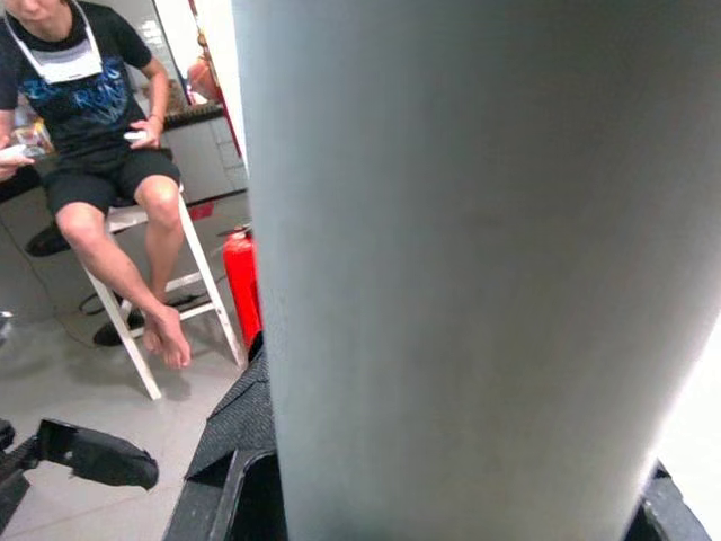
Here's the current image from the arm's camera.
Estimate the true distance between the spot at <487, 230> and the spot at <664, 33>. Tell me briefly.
About 0.8 inches apart.
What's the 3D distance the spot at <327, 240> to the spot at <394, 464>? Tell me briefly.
About 1.1 inches.
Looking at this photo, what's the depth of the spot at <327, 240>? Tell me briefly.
The spot at <327, 240> sits about 1.9 inches away.
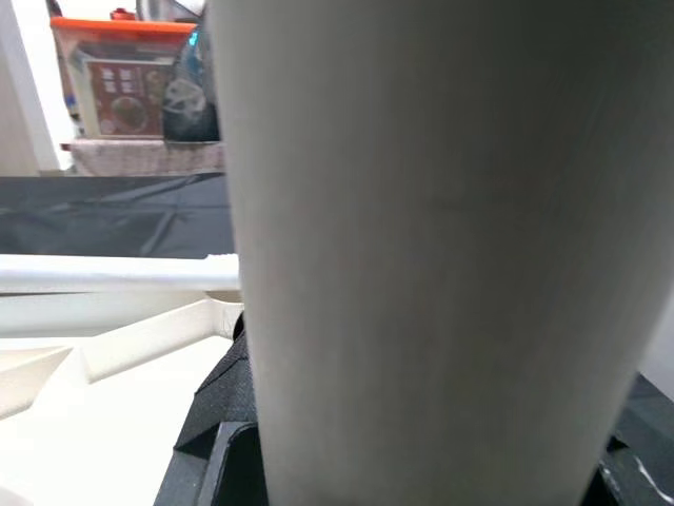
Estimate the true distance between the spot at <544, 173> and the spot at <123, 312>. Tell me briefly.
About 14.6 inches apart.
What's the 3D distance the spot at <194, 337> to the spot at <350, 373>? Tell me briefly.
About 12.6 inches.
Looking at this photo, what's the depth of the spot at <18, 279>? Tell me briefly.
The spot at <18, 279> sits about 13.7 inches away.
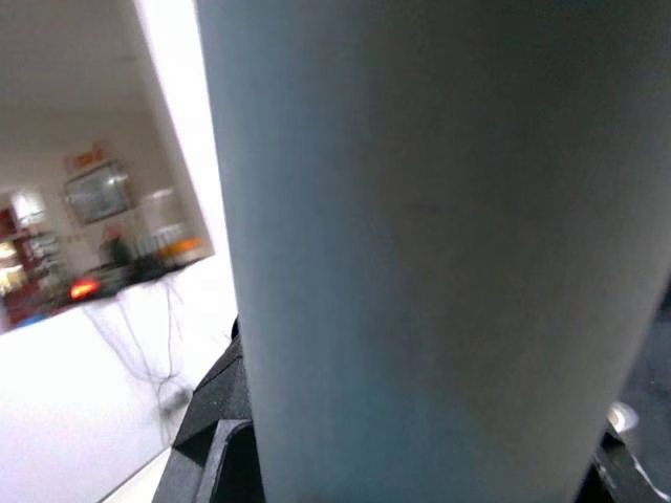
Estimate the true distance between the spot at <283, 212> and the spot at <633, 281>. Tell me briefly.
About 1.6 inches apart.
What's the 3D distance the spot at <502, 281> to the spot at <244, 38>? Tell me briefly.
About 1.4 inches.
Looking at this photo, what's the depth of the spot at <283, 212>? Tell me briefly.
The spot at <283, 212> sits about 1.8 inches away.
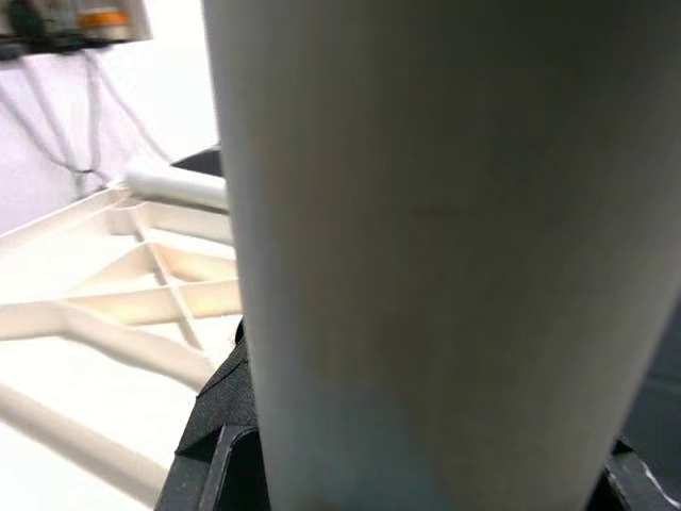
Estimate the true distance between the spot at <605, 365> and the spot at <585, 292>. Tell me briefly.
About 0.5 inches apart.
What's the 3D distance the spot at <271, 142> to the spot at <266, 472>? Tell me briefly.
About 1.9 inches.
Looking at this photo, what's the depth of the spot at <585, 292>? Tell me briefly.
The spot at <585, 292> sits about 1.7 inches away.
